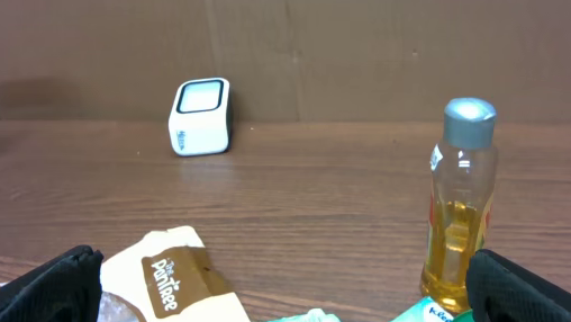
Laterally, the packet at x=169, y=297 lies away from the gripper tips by 10.3 centimetres left.
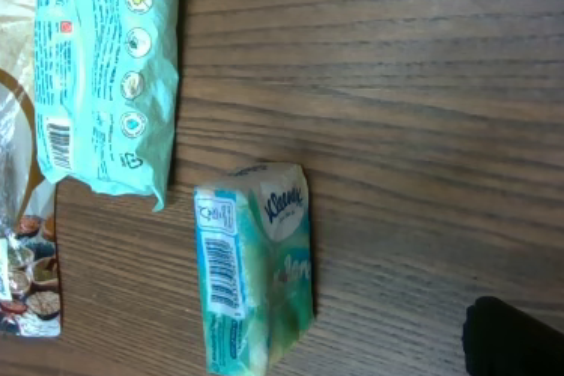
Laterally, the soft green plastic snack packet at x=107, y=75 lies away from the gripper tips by 5.7 centimetres left.
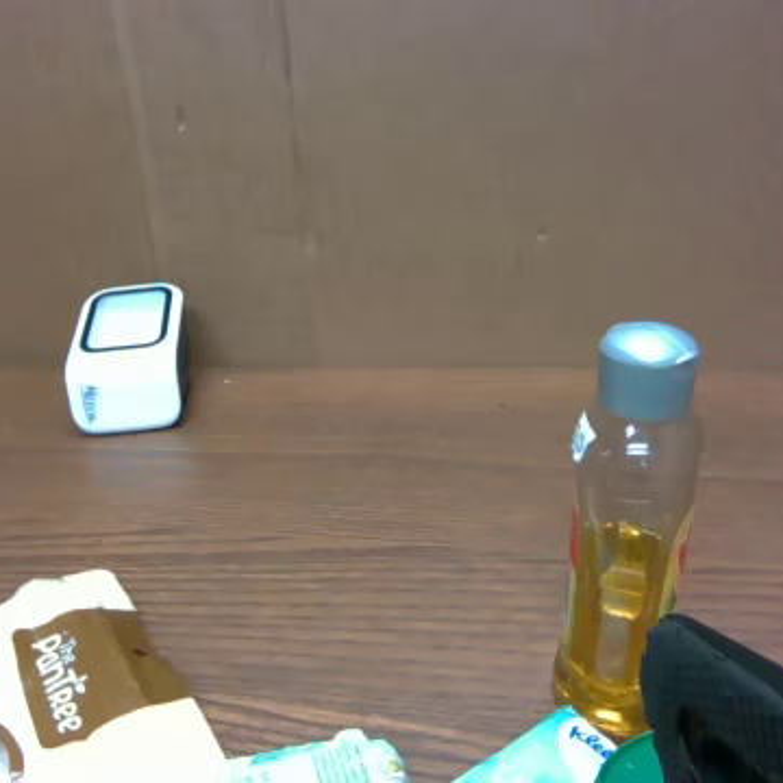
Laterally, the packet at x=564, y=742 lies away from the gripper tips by 9.3 centimetres right.
